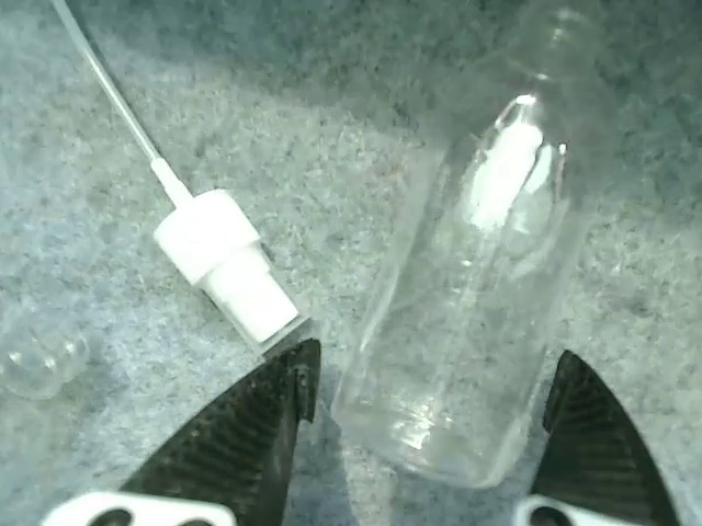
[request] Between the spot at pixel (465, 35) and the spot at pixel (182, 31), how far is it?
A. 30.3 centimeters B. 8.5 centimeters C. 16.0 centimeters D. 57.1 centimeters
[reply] B
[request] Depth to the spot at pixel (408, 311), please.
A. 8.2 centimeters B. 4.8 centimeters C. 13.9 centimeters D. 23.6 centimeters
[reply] C
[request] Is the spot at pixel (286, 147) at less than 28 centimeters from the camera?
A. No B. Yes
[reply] B
